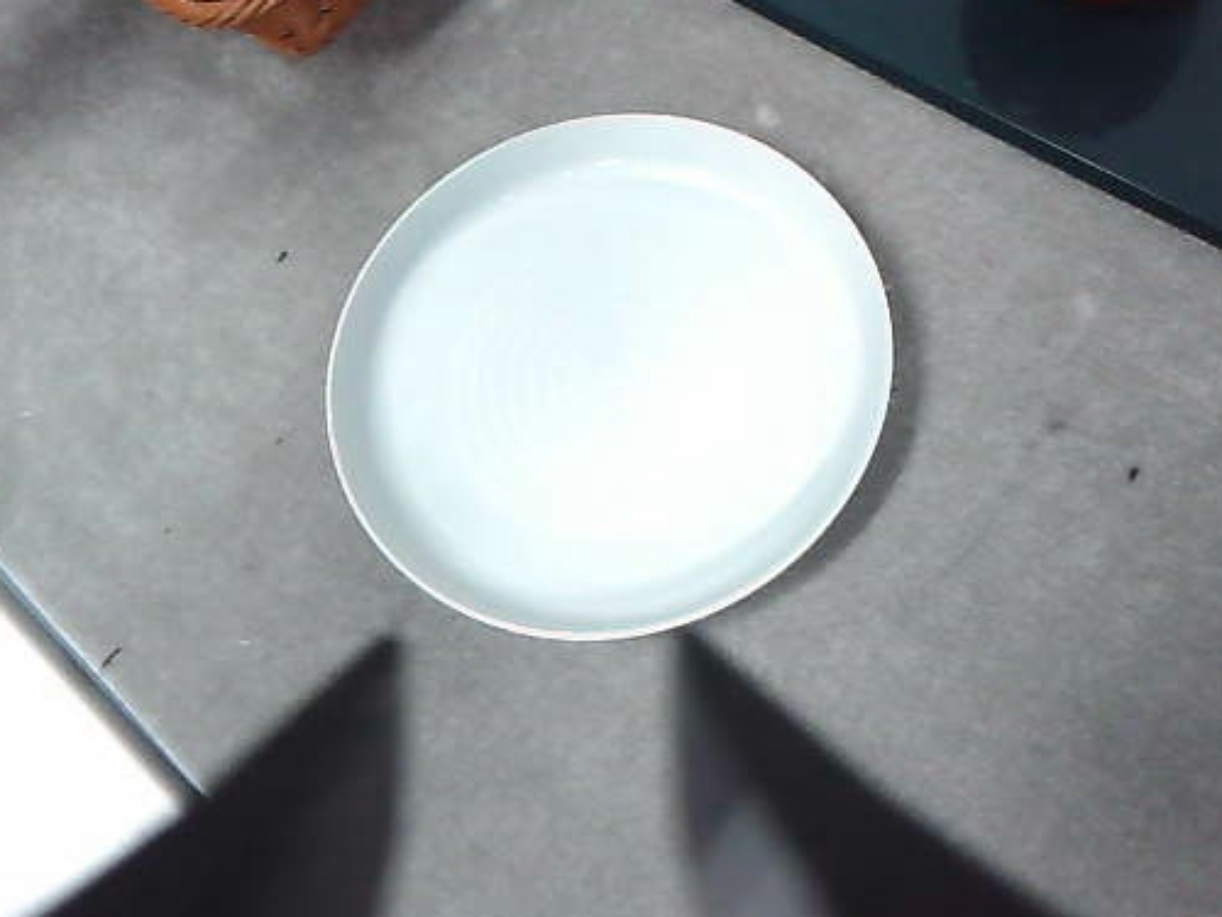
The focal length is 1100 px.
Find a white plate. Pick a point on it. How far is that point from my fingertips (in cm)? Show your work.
Where the fingertips would meet: at (541, 667), depth ≈ 12.3 cm
White plate: at (614, 355), depth ≈ 37.1 cm
Forward = object depth - fingertip depth = 37.1 - 12.3 = 24.8 cm
Right of the fingertips ≈ 2.7 cm
Down from the fingertips ≈ -4.5 cm
Distance = sqrt(forward^2 + right^2 + down^2) = sqrt(24.8^2 + 2.7^2 + (-4.5)^2) = 25.3 cm
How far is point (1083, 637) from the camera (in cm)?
30.7
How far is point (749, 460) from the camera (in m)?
0.345
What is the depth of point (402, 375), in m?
0.385
